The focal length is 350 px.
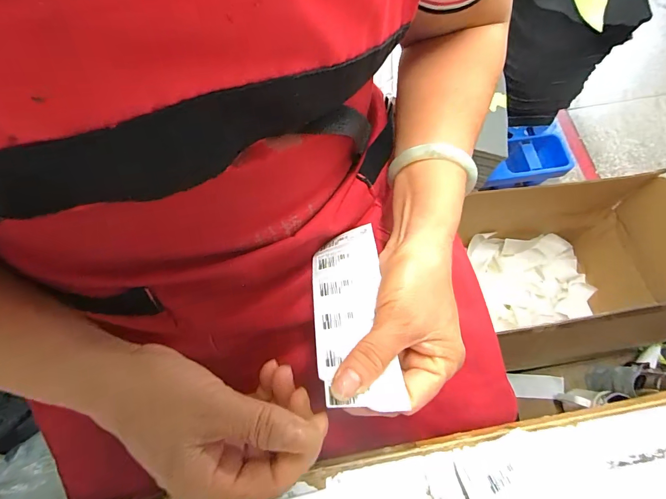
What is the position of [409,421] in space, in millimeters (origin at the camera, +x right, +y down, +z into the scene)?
(82, 184, 374)

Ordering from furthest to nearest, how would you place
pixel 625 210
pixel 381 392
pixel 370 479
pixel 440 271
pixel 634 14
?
pixel 625 210 → pixel 634 14 → pixel 370 479 → pixel 440 271 → pixel 381 392

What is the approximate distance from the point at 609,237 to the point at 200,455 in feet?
3.626

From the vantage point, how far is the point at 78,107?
134 mm

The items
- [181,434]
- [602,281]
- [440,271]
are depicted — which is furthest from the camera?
[602,281]

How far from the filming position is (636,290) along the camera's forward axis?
34.13 inches

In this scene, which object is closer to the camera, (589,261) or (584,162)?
(589,261)

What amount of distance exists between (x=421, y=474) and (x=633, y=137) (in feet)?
5.182

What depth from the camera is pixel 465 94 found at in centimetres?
27.8

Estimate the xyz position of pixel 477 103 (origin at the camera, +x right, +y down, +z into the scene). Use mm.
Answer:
(116, -118, 281)

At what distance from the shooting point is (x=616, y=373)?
2.464 feet

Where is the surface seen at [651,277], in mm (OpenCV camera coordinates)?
(750, 67, 823)

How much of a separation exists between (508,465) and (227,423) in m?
0.202

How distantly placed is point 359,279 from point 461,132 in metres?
0.142

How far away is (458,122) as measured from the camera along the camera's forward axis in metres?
0.276

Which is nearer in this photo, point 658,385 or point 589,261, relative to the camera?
point 658,385

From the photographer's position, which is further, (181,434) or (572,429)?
(572,429)

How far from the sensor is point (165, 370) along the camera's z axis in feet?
0.641

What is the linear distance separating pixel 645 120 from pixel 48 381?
71.88 inches

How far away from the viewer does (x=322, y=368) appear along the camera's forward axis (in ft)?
0.716

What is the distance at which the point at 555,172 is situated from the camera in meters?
1.089

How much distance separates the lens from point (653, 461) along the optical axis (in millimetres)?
267

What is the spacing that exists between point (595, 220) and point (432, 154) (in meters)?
0.947
